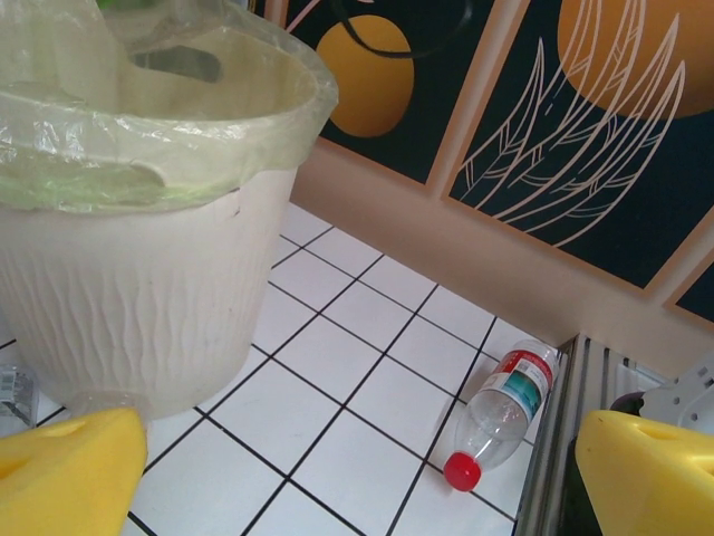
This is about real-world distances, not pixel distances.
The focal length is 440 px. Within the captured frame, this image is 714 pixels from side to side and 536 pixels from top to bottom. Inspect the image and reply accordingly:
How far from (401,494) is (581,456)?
0.36m

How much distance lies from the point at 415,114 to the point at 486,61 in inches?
4.92

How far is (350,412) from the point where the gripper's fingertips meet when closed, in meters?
0.40

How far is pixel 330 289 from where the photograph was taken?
2.039 ft

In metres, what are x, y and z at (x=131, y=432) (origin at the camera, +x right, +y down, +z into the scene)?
(-0.045, 0.033, 0.089)

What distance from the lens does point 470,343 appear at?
0.60 meters

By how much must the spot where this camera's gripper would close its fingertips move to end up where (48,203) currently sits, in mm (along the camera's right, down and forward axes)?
(-163, -69, 136)

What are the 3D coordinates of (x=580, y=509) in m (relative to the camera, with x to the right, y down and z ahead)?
(0.220, 0.233, 0.425)

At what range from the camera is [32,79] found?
14.59 inches

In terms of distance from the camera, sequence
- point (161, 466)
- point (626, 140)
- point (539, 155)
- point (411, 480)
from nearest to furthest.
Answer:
point (161, 466) < point (411, 480) < point (626, 140) < point (539, 155)

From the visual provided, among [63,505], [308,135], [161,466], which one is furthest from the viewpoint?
[161,466]

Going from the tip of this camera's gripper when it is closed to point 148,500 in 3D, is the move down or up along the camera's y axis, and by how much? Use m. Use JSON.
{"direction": "down", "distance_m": 0.153}

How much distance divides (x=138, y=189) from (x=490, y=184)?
53.7 cm

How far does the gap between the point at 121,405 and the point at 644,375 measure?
67.6 centimetres

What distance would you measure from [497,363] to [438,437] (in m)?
0.16

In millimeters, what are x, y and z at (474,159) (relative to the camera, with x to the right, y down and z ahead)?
(179, -166, 657)

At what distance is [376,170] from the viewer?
742 mm

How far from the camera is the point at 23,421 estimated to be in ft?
1.19

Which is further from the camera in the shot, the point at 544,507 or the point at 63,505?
the point at 544,507

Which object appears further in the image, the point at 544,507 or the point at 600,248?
the point at 600,248

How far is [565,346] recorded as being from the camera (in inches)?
27.34

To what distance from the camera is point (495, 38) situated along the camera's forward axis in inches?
22.69

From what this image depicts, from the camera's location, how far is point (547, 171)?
0.61 m

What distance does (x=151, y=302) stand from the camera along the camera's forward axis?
0.30 metres

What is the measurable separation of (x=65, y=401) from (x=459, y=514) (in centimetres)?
37.4

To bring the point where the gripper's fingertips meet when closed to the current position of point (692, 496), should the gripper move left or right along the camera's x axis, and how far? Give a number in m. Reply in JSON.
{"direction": "right", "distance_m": 0.048}
